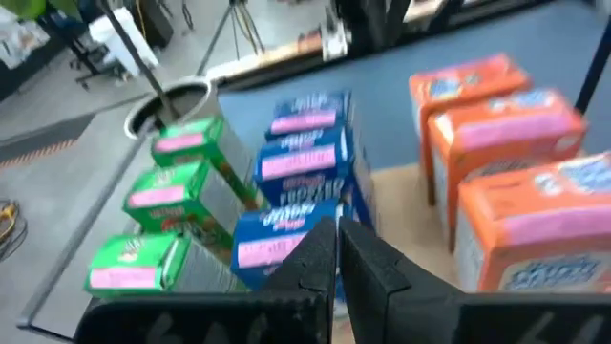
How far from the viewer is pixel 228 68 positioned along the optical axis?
0.769m

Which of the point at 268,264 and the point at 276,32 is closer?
the point at 268,264

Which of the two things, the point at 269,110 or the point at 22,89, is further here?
the point at 22,89

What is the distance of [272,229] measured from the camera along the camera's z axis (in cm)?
17.9

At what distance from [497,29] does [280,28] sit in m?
2.927

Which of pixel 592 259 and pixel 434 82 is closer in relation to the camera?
pixel 592 259

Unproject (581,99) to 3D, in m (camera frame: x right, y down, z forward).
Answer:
(0.244, -0.067, 0.272)

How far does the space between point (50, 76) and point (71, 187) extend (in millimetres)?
3534

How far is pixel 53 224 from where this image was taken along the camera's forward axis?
211.1 cm

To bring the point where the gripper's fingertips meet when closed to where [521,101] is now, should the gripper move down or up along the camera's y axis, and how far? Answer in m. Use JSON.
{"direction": "up", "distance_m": 0.063}

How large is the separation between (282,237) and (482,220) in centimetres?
10.3

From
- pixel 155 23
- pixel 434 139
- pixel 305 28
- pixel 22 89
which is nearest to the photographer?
pixel 434 139

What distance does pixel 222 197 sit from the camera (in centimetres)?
26.6

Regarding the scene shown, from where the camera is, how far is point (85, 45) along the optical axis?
12.764 feet

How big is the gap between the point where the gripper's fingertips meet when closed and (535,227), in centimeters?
9.7

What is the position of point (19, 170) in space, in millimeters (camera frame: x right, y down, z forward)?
(-2663, -40, 2824)

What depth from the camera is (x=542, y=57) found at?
1.468 ft

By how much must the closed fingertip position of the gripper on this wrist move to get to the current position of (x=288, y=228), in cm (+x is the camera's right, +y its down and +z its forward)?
(-2.1, 1.2, 6.7)

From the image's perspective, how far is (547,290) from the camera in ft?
0.569

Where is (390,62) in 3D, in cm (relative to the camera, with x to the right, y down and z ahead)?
(15.2, -20.6, 56.5)

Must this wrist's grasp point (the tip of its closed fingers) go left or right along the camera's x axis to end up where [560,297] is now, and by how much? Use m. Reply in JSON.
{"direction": "right", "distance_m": 0.019}

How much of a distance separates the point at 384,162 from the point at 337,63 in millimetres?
303

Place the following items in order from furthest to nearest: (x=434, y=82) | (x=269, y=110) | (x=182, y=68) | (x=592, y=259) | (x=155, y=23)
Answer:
(x=155, y=23) → (x=182, y=68) → (x=269, y=110) → (x=434, y=82) → (x=592, y=259)

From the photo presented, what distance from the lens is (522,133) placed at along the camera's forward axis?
0.571 feet

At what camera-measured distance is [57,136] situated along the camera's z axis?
3.103 metres

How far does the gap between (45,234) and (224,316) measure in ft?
8.882

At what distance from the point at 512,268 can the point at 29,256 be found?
2648mm
